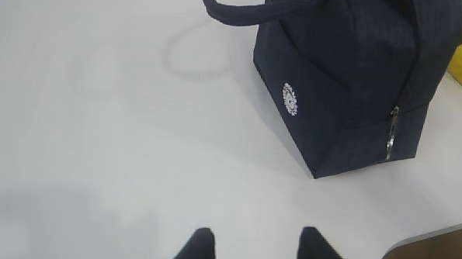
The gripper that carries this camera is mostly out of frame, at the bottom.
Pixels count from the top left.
Compute the distance from the fingertips to the bag located at [352, 54]. I need it in inches.
8.6
